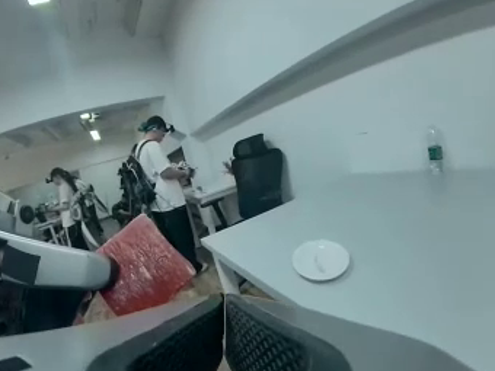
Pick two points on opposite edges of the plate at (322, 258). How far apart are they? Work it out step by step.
True span: about 12.9 cm
Opposite edges: (291, 261), (350, 261)
Span in pixels = 350 - 291 = 59 px
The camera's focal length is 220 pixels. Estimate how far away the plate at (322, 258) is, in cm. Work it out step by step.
Depth = focal length * true span / span in pixels = 220 * 12.9 / 59 = 48.1 cm
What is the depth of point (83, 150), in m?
4.740
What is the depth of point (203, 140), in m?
3.013
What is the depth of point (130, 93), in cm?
264.9
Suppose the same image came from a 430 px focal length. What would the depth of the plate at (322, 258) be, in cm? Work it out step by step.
Depth = focal length * true span / span in pixels = 430 * 12.9 / 59 = 94.0 cm
